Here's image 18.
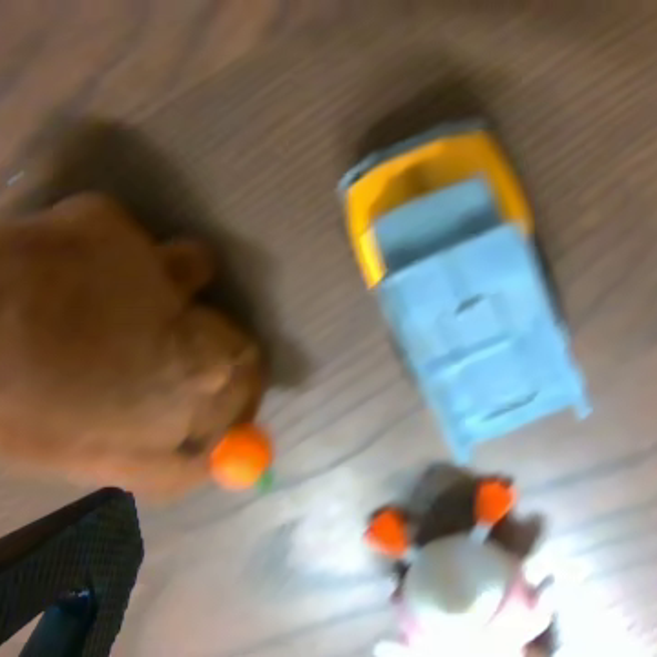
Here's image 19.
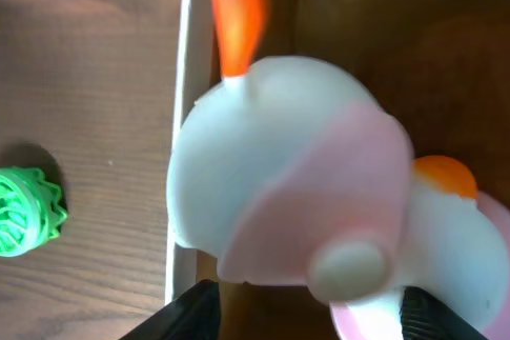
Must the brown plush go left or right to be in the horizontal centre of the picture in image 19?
left

